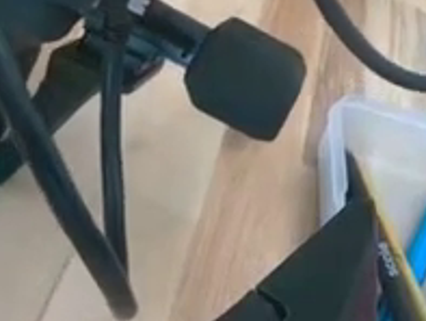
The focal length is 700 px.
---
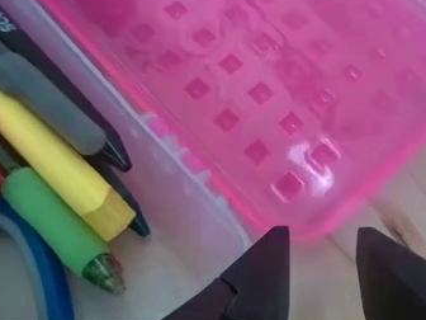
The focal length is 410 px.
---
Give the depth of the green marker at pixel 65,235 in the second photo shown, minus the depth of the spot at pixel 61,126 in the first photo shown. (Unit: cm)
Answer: -22.3 cm
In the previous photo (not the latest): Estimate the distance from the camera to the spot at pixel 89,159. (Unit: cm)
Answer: around 33.2 cm
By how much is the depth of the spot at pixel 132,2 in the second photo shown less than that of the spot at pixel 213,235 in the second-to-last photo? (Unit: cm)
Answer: 14.4 cm
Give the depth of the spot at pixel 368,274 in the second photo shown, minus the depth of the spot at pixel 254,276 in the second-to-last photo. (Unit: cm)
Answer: -22.7 cm
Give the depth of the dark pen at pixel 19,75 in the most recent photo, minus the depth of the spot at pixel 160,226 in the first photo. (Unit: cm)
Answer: -18.8 cm
